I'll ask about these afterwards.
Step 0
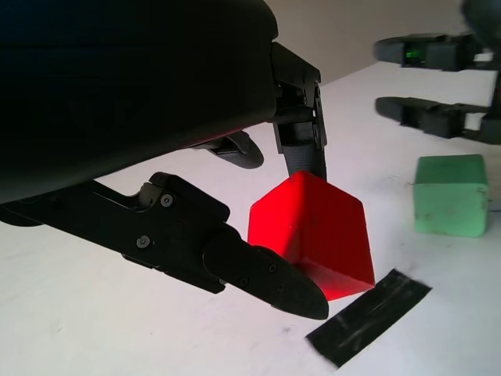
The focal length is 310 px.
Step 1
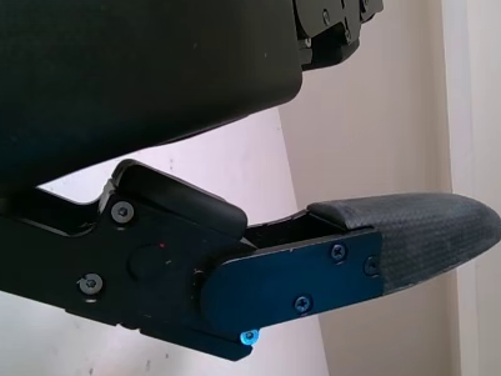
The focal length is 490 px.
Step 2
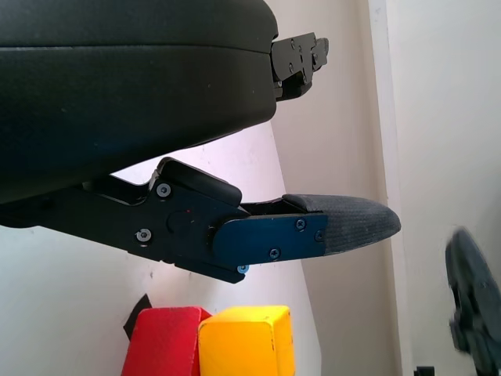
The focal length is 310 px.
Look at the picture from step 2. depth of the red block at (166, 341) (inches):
6.6
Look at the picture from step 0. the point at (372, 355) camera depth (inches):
6.7
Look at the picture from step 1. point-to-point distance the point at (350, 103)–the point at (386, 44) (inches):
3.5
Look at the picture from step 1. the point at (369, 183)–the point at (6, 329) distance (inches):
22.9
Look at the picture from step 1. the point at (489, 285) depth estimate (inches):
28.4
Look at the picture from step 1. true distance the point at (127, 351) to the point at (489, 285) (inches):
24.6
